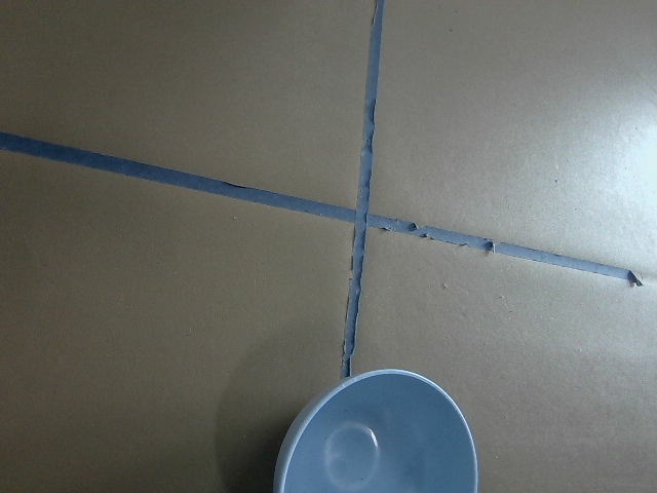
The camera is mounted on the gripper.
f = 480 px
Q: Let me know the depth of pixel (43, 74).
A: About 28.6 cm
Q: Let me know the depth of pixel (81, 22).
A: About 29.8 cm
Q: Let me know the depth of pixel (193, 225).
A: About 31.1 cm
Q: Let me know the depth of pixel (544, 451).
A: About 40.6 cm
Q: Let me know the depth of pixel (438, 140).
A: About 40.1 cm
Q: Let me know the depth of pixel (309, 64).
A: About 36.0 cm
